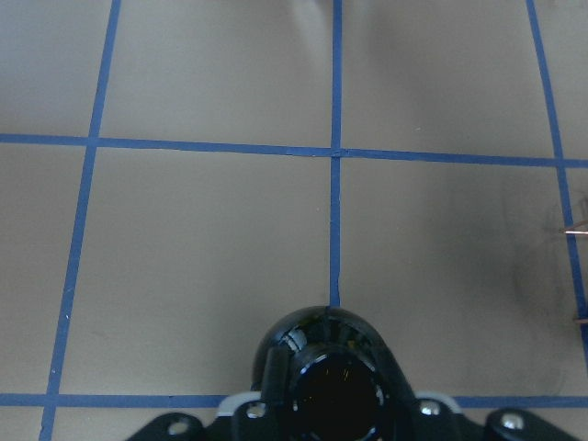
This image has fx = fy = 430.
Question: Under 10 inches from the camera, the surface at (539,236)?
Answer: nope

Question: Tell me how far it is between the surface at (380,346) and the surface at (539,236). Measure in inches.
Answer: roughly 13.8 inches

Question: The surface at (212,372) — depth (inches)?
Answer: roughly 14.8 inches

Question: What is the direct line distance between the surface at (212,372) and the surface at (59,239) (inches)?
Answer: roughly 7.4 inches

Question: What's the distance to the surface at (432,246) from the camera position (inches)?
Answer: roughly 16.6 inches

